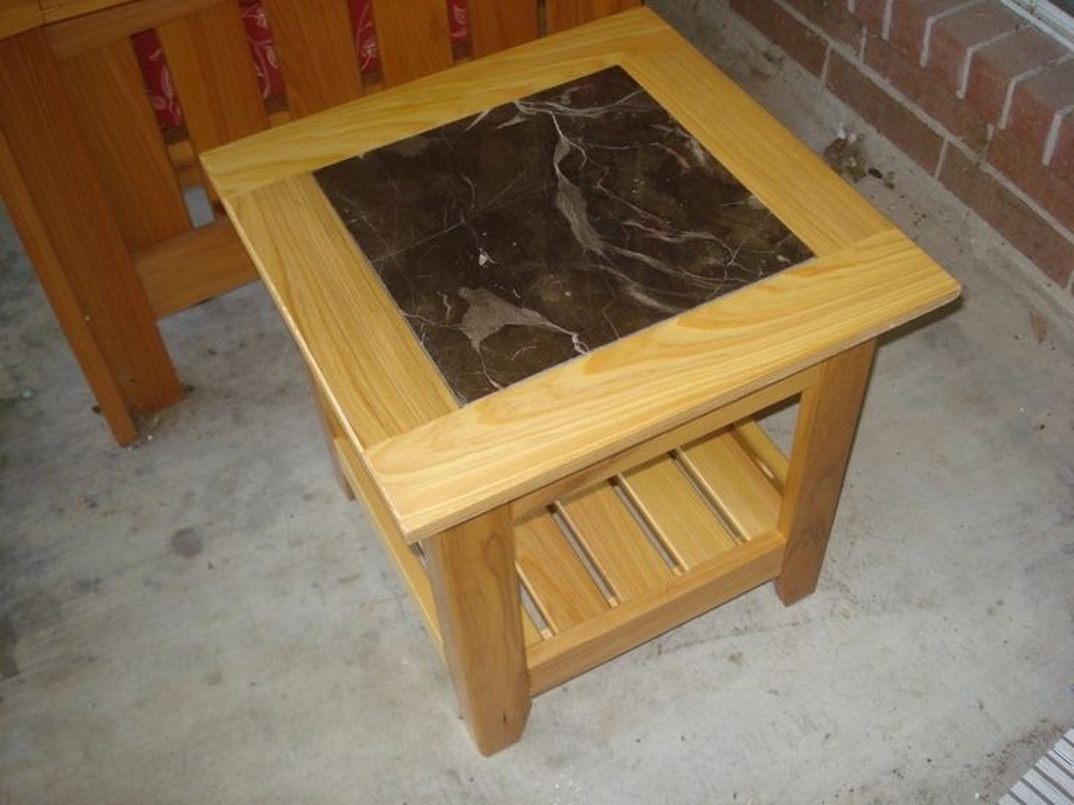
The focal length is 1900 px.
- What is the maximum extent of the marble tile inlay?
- 0.34 m
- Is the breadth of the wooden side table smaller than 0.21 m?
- No
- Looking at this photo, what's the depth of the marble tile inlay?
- 1.56 m
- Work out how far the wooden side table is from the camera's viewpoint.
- 1.48 m
